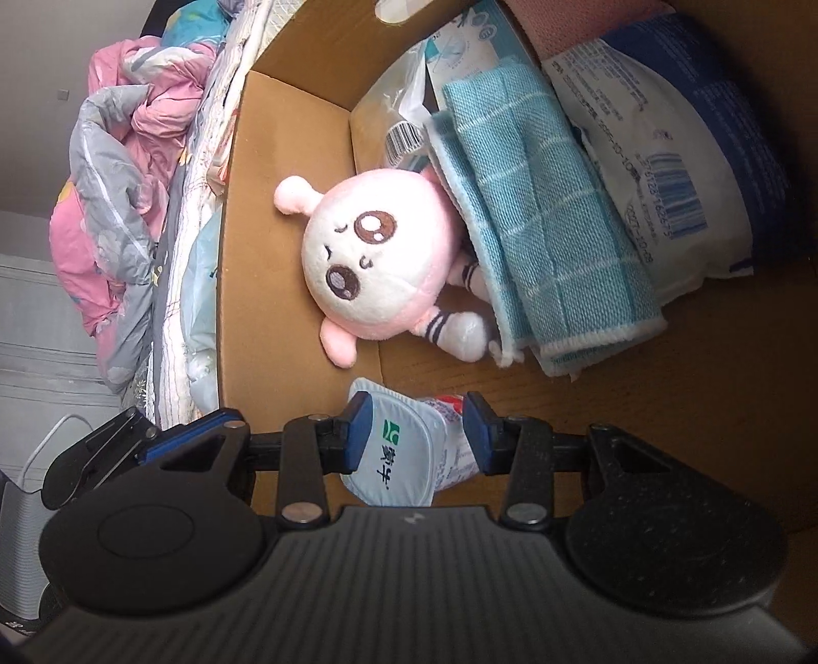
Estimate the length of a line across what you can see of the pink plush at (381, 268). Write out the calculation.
Actual span ≈ 8.3 cm
Endpoints: (308, 286), (459, 251)
Apparent span = √((459 - 308)² + (286 - 251)²) = 155 px
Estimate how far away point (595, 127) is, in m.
0.132
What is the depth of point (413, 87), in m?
0.224
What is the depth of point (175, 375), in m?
0.492
